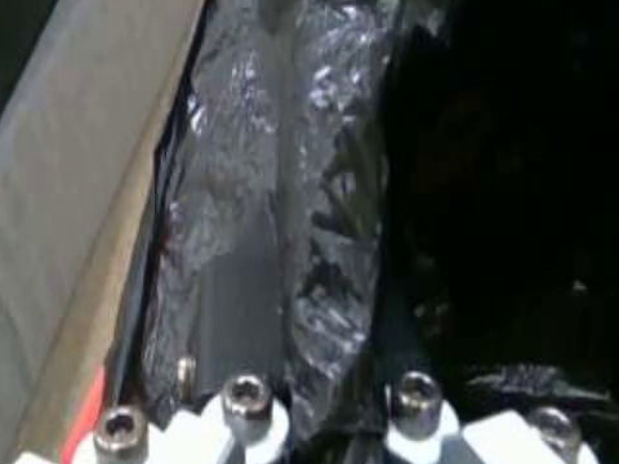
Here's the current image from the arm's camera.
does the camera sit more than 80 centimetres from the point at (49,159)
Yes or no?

no

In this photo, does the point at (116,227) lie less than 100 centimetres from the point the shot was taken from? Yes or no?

yes

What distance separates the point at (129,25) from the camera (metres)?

0.726 metres

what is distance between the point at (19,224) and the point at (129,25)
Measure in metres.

0.270 metres

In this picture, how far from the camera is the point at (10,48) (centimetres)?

52.6 centimetres

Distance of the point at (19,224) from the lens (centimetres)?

52.7 centimetres

